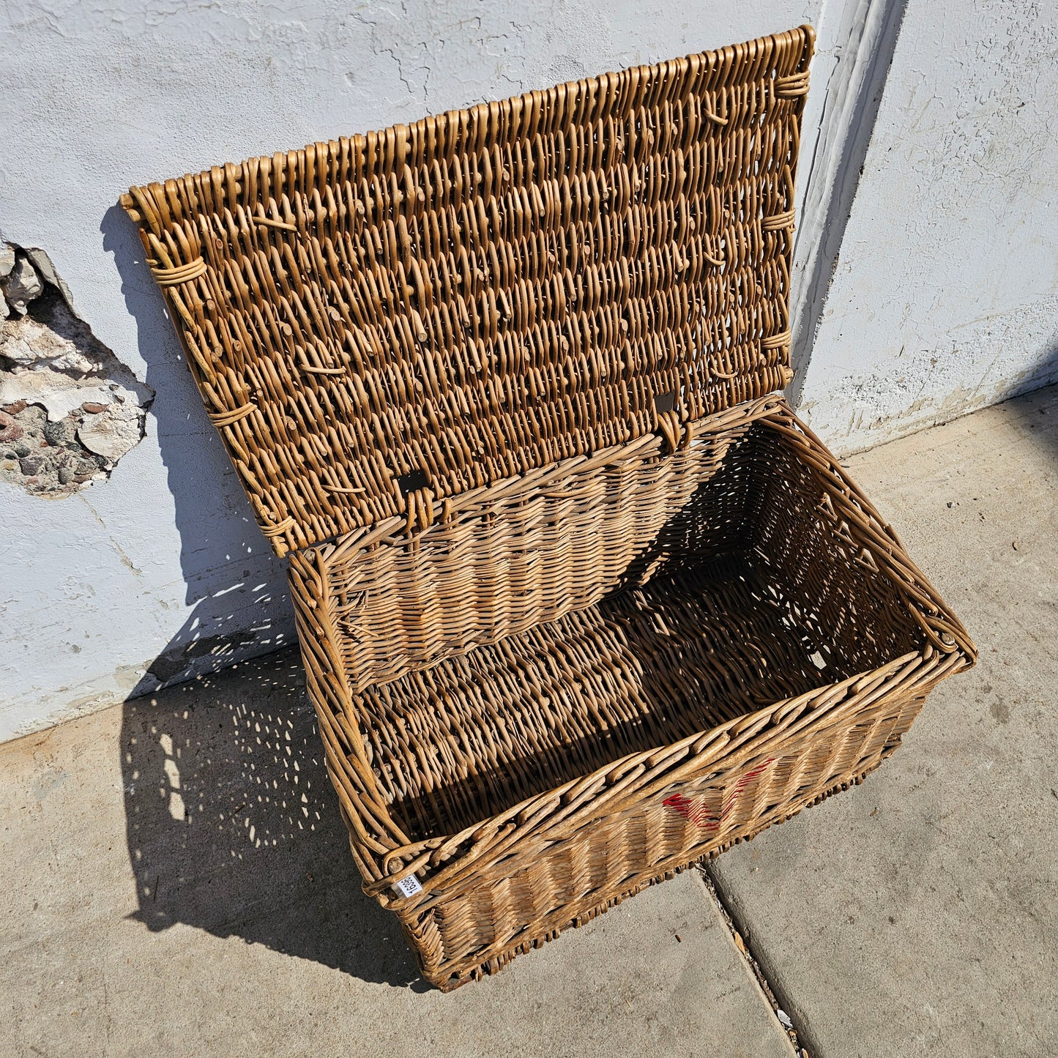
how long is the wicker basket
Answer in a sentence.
I make the wicker basket about 85 cm.
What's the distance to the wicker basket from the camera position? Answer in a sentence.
It's 139 cm away.
